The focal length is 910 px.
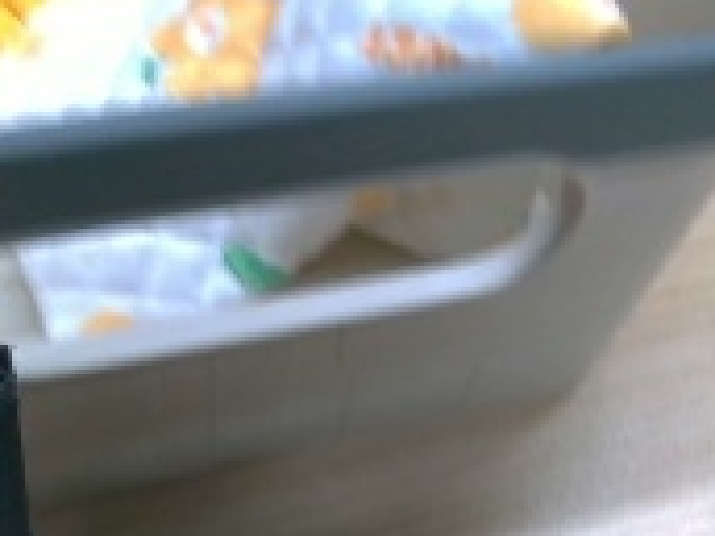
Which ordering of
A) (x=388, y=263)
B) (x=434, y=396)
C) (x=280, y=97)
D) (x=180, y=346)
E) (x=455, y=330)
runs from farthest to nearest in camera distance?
(x=388, y=263)
(x=434, y=396)
(x=455, y=330)
(x=180, y=346)
(x=280, y=97)

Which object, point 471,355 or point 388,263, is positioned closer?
point 471,355

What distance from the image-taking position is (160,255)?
0.16 metres

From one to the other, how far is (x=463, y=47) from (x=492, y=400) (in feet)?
0.23

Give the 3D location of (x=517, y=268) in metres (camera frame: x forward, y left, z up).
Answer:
(0.136, -0.023, 0.000)

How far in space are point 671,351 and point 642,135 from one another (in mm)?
96

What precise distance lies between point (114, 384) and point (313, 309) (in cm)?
3.1

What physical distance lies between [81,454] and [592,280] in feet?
0.29

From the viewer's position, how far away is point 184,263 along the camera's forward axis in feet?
0.54

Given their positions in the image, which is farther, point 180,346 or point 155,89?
point 155,89

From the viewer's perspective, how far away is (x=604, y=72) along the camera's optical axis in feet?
0.36

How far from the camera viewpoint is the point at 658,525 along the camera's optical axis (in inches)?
6.73

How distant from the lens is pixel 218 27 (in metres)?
0.17

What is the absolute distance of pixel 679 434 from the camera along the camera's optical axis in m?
0.19

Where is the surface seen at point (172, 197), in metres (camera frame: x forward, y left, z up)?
(0.100, 0.021, 0.008)

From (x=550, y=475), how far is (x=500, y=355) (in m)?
0.03

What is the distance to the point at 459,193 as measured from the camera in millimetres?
183

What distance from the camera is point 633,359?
198mm

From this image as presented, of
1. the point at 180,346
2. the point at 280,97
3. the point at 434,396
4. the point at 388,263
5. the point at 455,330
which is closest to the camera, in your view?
the point at 280,97

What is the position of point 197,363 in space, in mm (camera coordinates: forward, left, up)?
(128, 23, -14)

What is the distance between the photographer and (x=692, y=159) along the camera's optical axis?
5.25 inches

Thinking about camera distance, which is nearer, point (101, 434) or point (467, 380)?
point (101, 434)
